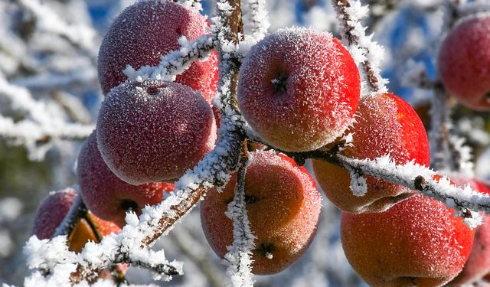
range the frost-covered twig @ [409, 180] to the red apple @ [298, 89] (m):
0.079
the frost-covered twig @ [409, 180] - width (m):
0.013
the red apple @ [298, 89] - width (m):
0.070
